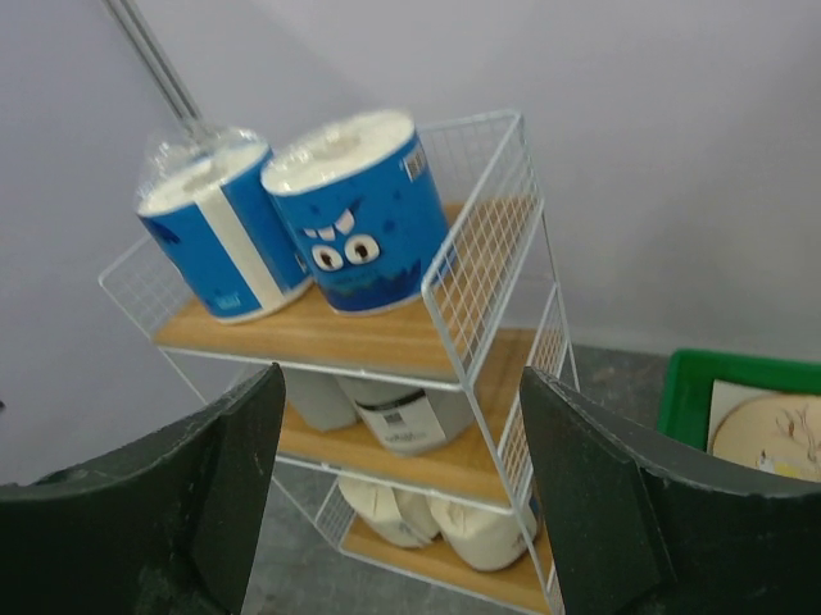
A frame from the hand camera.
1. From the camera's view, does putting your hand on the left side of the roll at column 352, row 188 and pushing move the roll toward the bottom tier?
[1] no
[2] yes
2
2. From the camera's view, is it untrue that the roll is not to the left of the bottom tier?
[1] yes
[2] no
1
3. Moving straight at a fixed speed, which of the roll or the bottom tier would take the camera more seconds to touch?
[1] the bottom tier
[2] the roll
1
